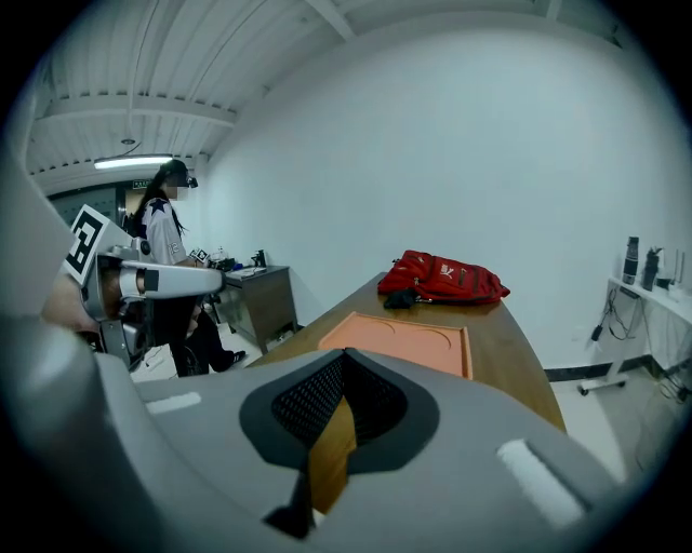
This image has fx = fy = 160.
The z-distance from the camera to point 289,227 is 1389 millimetres.
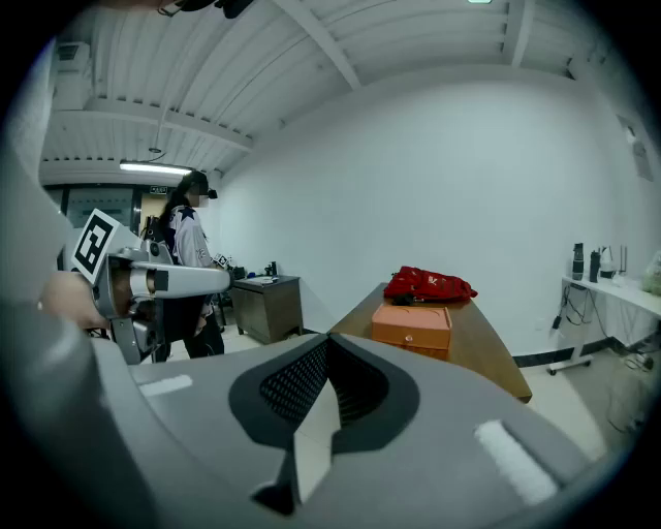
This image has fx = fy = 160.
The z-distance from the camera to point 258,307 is 1450 millimetres.
